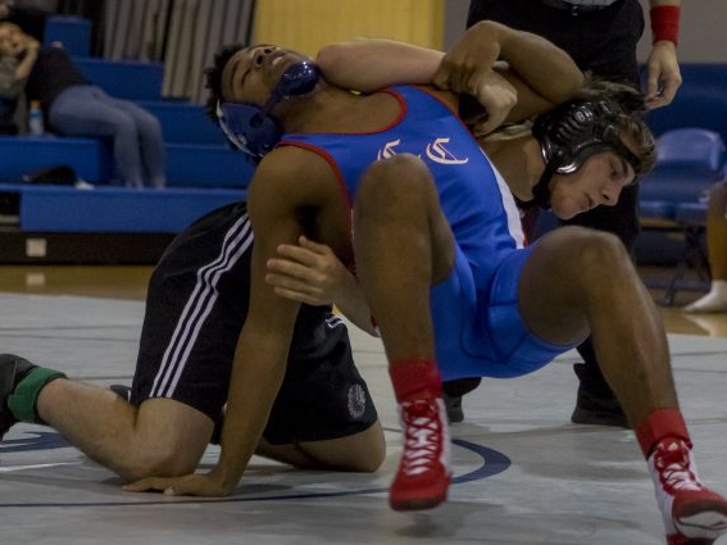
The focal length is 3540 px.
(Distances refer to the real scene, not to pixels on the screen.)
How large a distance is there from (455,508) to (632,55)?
7.83ft

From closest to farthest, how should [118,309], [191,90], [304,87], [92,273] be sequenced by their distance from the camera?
[304,87] < [118,309] < [92,273] < [191,90]

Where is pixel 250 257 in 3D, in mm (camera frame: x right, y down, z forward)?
(-184, -25, 5778)

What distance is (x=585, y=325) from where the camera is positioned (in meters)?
4.91

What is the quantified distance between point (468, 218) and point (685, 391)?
3549 mm

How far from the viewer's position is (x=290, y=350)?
587 centimetres

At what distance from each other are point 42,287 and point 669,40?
8839 mm

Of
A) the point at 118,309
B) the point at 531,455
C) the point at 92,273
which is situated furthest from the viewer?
the point at 92,273

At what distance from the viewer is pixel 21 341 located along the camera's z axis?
10309 mm

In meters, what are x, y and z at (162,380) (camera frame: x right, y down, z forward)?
(-0.32, 0.17, 5.70)

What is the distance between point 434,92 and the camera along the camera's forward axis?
561 centimetres

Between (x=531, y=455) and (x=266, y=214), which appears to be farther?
(x=531, y=455)

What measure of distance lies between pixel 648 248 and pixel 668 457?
17341 millimetres

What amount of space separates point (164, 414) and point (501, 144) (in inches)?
28.7

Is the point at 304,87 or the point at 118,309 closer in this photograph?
the point at 304,87

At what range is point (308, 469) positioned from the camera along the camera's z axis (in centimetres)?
615

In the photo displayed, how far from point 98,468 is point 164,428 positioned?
52 cm

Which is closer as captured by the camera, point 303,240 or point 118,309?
point 303,240

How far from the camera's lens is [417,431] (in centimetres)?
460

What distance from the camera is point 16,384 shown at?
594 centimetres

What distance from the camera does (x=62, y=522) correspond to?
15.8 ft

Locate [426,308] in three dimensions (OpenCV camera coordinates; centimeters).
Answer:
(8, 5, 476)

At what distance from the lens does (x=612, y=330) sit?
4565 millimetres
